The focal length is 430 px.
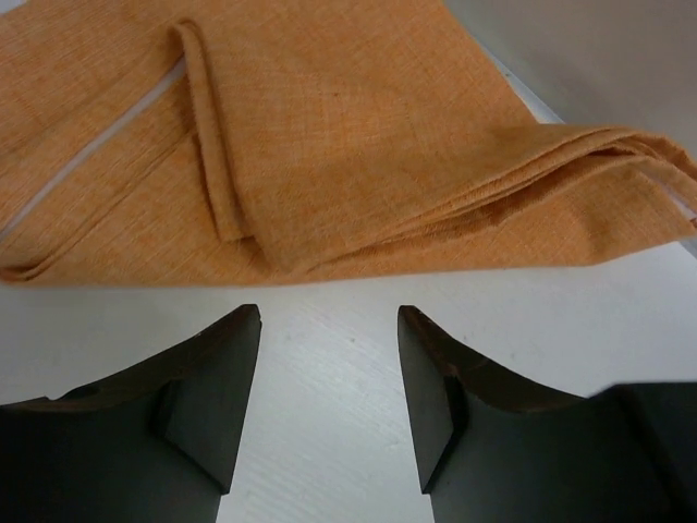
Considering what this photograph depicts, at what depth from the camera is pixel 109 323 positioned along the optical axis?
0.771 feet

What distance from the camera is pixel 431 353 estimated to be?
0.323ft

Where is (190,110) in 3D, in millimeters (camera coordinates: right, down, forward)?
(-95, -92, 248)

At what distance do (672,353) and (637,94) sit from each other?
8.58 inches

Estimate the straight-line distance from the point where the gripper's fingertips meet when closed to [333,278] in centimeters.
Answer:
12.0

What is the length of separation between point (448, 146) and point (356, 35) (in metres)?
0.11

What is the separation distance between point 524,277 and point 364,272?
5.32 inches

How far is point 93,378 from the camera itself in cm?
22.9

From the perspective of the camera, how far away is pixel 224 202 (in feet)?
0.77

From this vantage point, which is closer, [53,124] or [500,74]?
[53,124]

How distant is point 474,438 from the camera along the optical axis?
0.219 feet

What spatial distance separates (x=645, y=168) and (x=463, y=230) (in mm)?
138

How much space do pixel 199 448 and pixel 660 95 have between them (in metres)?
0.39

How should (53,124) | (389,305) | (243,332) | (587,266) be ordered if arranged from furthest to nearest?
1. (587,266)
2. (389,305)
3. (53,124)
4. (243,332)

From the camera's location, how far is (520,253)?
0.31 m

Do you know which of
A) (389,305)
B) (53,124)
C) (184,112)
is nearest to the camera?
(53,124)

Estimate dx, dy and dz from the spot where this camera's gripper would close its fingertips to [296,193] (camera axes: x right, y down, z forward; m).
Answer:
(-0.024, -0.057, 0.084)

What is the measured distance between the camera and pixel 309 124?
25.1 cm

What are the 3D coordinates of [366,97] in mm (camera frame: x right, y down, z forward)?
(10, -108, 271)

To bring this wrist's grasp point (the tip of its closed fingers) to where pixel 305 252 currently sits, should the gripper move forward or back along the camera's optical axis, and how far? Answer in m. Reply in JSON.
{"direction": "forward", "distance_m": 0.071}

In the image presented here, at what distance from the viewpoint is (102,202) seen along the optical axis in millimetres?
209

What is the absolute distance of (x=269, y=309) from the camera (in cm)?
26.5

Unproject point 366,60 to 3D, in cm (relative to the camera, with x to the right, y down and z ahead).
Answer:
(1.1, -14.8, 30.3)

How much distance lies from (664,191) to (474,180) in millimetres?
164

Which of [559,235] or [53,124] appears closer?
[53,124]

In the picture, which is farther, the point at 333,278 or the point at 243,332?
the point at 333,278

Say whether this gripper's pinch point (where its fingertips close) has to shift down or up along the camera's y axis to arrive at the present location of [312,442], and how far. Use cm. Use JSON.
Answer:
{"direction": "down", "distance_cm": 8.9}
